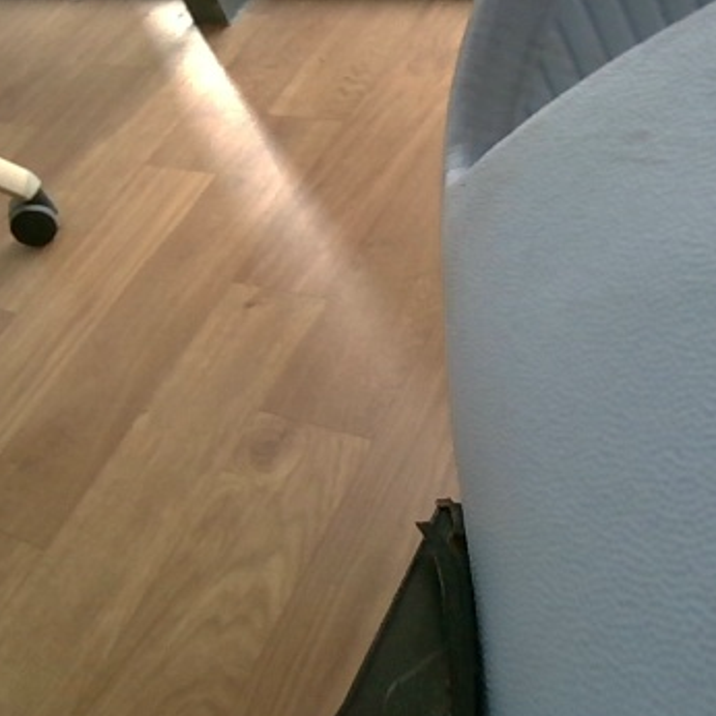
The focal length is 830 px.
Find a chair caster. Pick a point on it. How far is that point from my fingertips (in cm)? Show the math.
Where the fingertips would meet: pixel (478, 526), depth: about 10.2 cm
Chair caster: pixel (32, 218), depth: about 89.7 cm
Forward = object depth - fingertip depth = 89.7 - 10.2 = 79.5 cm
Right of the fingertips: about -41.7 cm
Down from the fingertips: about -16.8 cm
Straight-line distance = sqrt(forward^2 + right^2 + down^2) = sqrt(79.5^2 + (-41.7)^2 + (-16.8)^2) = 91.3 cm
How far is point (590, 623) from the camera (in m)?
0.07
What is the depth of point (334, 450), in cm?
66.1
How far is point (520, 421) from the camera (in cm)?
7.4
